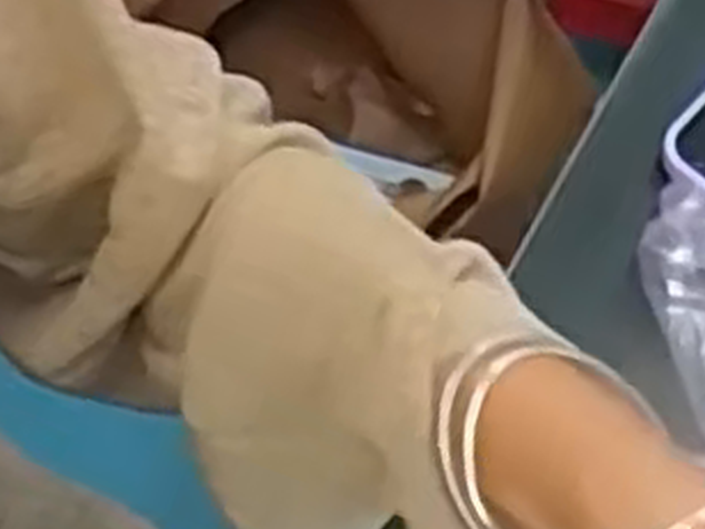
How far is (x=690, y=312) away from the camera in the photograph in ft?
1.573

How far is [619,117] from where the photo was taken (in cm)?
55.7

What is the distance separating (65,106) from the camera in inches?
14.55

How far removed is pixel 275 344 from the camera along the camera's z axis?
14.78 inches

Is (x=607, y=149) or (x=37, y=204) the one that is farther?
(x=607, y=149)

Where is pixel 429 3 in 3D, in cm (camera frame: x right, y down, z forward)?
(6.5, -22.0, 123.0)

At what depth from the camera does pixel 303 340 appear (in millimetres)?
368

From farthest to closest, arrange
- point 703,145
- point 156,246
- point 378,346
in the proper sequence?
point 703,145 → point 156,246 → point 378,346

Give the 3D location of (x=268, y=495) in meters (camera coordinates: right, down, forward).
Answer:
(-0.022, 0.062, 0.398)

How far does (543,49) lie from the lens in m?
1.128

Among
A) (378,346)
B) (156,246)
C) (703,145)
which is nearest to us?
(378,346)

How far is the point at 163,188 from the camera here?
0.372 metres

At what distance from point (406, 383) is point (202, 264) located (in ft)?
0.260

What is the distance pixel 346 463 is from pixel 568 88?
813 mm

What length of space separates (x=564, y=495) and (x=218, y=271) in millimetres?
125

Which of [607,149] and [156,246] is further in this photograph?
[607,149]

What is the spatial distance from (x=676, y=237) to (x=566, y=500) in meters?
0.218

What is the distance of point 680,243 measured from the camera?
1.630 feet

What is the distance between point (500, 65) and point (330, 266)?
805mm

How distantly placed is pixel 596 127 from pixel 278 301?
230 mm

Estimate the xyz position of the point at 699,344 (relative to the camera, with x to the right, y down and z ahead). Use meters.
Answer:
(0.114, 0.027, 0.479)

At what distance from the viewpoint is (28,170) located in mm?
379

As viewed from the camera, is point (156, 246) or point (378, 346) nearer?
point (378, 346)
